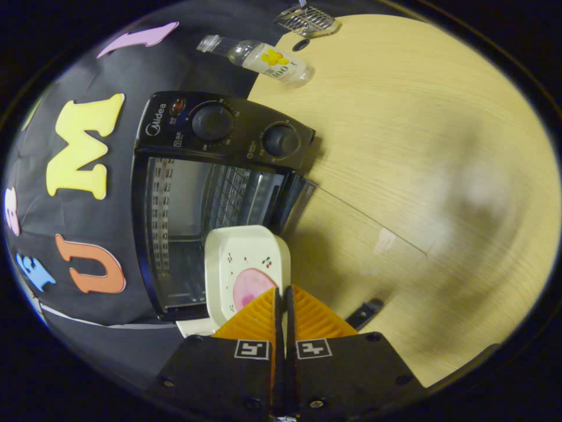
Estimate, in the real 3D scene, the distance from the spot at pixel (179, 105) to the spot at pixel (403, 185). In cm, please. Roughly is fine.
21 cm
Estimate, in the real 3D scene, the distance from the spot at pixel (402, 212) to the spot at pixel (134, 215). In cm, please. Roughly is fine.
25 cm
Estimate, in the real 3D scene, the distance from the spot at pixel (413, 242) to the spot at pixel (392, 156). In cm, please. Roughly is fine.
9 cm
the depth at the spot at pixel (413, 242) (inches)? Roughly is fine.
5 in
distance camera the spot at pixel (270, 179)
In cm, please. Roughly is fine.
23 cm
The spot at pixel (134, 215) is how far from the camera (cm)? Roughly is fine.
14 cm
